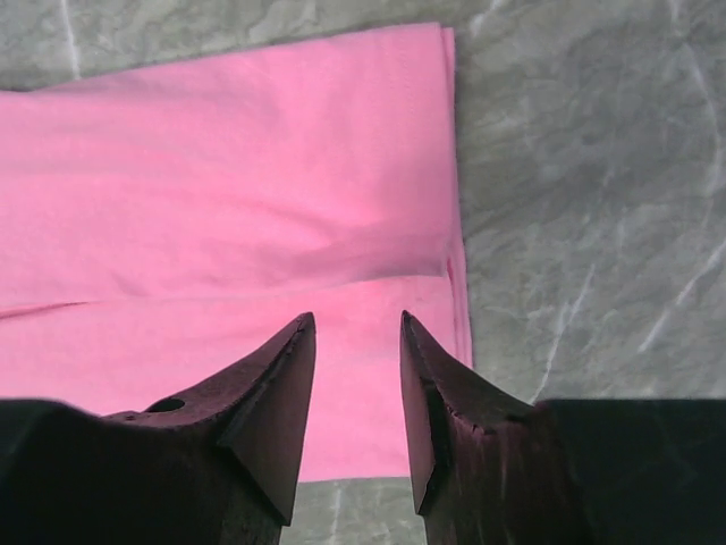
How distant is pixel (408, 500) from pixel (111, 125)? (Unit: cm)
I get 25.5 cm.
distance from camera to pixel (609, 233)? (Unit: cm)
Pixel (609, 233) sits about 20.3 cm away.
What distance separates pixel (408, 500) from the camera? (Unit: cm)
About 26.8 cm.
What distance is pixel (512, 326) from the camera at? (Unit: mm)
222 mm from the camera.
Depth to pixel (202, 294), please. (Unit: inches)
Its depth is about 8.6 in.
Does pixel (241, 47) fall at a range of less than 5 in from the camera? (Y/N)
N.
